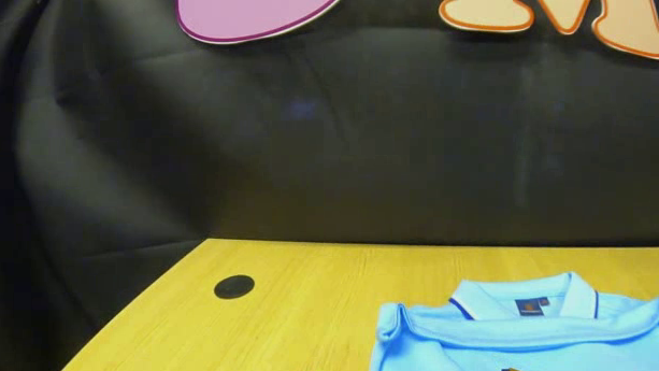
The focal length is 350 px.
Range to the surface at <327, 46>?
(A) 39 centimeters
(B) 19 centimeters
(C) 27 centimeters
A
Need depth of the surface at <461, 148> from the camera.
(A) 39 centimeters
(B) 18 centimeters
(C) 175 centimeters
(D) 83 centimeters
A
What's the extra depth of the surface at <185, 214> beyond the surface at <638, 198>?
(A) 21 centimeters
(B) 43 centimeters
A
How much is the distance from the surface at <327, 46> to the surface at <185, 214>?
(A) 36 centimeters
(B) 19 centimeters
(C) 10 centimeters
A
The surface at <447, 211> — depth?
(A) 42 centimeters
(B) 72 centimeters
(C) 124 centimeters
A
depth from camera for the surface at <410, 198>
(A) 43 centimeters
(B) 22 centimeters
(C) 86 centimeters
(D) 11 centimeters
A
